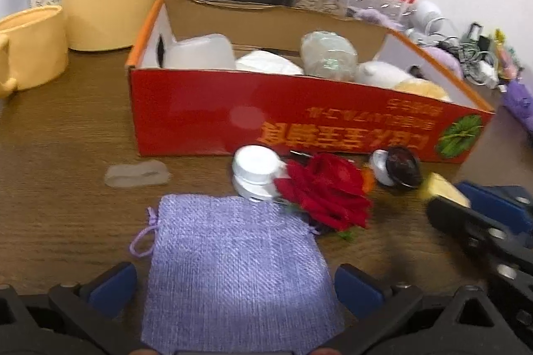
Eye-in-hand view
Which way would a fan aimed from the red rose located at (327, 187) at the yellow mug located at (23, 55) push the air, right or left as seen by the camera?
=> Left.
With the camera turned upside down around its lens axis, which side of the red rose located at (327, 187) would the yellow mug located at (23, 55) be on, right or left?
=> Right.
At a constant speed, which of the red rose located at (327, 187) or the yellow mug located at (23, 55) would the camera reach sooner if heading straight for it?
=> The red rose.
Which side of the image is free of the red cardboard box located at (186, 111), left or right?
=> Right.
